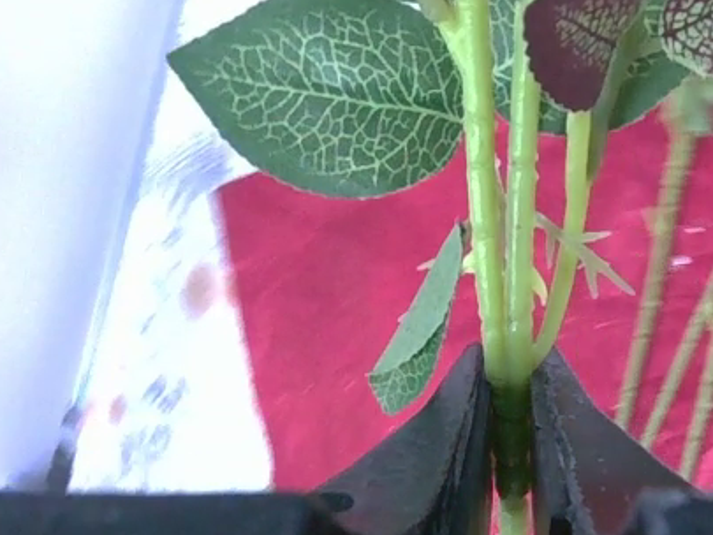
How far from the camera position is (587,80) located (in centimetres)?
9.4

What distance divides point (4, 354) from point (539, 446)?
77.9cm

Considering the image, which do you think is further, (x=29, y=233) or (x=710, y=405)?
(x=29, y=233)

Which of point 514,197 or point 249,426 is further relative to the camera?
point 249,426

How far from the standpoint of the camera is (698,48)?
0.294 ft

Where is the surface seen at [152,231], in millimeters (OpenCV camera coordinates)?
(-170, -31, 706)

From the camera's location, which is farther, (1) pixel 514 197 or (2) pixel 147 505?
(1) pixel 514 197

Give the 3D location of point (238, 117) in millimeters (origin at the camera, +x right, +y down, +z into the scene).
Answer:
(-16, -22, 115)

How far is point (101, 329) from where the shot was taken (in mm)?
750

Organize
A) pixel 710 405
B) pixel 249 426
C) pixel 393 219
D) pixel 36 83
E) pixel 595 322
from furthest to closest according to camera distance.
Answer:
pixel 36 83 > pixel 249 426 > pixel 393 219 > pixel 595 322 > pixel 710 405

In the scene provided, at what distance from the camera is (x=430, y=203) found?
0.48m

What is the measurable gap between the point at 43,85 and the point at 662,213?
603 mm

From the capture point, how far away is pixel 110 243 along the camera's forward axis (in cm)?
77.4

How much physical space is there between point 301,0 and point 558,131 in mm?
43

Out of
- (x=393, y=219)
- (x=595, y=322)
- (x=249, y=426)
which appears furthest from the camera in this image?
(x=249, y=426)

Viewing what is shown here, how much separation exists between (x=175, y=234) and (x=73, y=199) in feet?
0.56

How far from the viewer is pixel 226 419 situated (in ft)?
1.95

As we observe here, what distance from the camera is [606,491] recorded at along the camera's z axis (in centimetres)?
7.3

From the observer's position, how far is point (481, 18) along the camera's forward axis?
0.10 m

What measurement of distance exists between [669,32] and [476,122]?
0.090ft

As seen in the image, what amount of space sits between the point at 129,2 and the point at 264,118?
0.74 m

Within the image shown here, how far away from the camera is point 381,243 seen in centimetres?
49.4

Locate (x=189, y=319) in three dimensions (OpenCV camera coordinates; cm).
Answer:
(-12.8, 4.1, 64.7)
